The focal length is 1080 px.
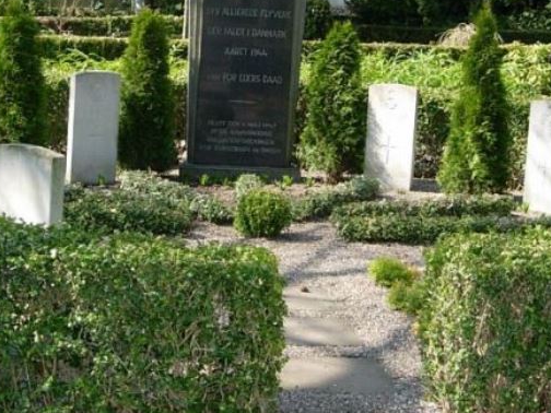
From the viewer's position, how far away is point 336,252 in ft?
29.5

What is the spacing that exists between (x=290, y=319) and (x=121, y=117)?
5.56 meters

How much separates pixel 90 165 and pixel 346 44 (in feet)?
10.4

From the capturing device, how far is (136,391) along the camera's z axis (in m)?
4.44

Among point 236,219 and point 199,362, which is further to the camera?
point 236,219

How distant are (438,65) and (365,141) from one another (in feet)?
19.5

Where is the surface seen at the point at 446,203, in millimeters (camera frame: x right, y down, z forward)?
(1624, -29, 10341)

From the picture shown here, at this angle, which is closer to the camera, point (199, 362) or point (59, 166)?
point (199, 362)

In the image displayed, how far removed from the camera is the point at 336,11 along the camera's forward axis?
120 feet

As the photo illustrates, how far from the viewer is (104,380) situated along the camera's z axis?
4.42 meters

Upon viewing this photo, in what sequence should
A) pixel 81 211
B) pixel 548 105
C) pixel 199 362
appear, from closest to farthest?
pixel 199 362 → pixel 81 211 → pixel 548 105

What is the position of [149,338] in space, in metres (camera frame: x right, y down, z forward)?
(-0.52, 0.54, 4.42)

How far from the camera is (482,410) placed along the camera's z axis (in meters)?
4.87

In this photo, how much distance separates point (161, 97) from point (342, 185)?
236cm

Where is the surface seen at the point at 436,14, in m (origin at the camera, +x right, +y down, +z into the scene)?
(4.90, -5.83, 32.78)

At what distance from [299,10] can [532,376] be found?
304 inches

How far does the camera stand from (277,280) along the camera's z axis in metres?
4.55

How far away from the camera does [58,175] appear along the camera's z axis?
22.4ft

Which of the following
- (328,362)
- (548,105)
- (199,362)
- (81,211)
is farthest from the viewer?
(548,105)

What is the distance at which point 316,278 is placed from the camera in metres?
8.21

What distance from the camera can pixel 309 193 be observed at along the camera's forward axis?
10932mm

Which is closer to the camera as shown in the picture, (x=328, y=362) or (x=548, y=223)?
(x=328, y=362)

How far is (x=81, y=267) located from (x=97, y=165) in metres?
7.03
